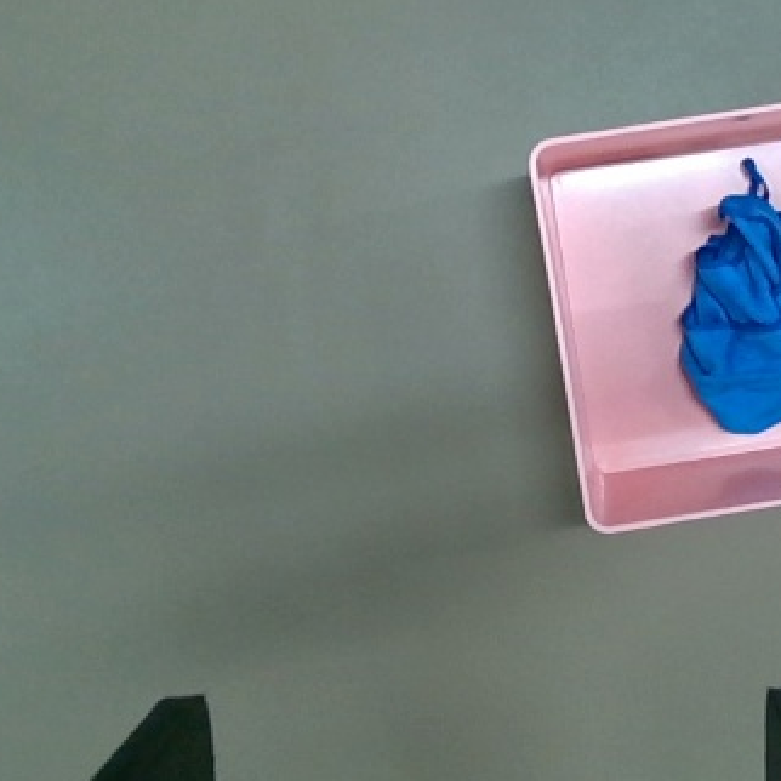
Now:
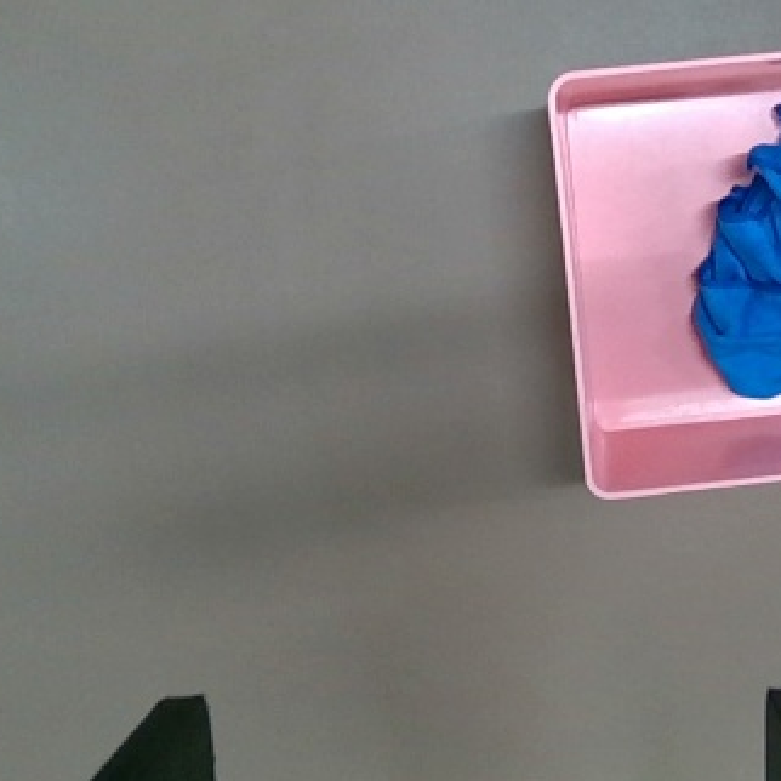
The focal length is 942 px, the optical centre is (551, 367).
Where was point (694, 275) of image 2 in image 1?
[679, 320]
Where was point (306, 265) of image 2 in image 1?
[316, 332]
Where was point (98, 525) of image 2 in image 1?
[127, 589]
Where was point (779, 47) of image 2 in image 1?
[742, 105]
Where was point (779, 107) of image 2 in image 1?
[747, 161]
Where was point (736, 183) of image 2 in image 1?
[712, 232]
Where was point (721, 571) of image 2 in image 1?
[725, 603]
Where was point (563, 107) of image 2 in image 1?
[545, 173]
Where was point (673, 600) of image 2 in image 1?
[680, 634]
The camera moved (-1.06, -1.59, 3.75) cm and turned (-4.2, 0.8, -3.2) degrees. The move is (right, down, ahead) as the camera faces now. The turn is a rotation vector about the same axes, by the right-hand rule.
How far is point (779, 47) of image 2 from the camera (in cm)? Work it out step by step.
In image 1: (742, 105)
Lens distortion: small
Without the rotation = (742, 105) rotated by (4.2, -0.8, 3.2) degrees = (749, 41)
Shift in x = 749 - 779 = -30 px
Pixels from centre = 749 - 551 = 198 px
Depth = (focal length × move right - pixels from centre × move ahead) / shift = (942 × (-1.06) - 198 × 3.75) / (-30) = (-998.52 - 742.5) / (-30) = -1741.02 / (-30) = 58.0 cm
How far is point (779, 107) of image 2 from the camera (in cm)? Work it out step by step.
In image 1: (747, 161)
Lens distortion: small
Without the rotation = (747, 161) rotated by (4.2, -0.8, 3.2) degrees = (750, 99)
Shift in x = 750 - 779 = -29 px
Pixels from centre = 750 - 551 = 199 px
Depth = (focal length × move right - pixels from centre × move ahead) / shift = (942 × (-1.06) - 199 × 3.75) / (-29) = (-998.52 - 746.25) / (-29) = -1744.77 / (-29) = 60.2 cm
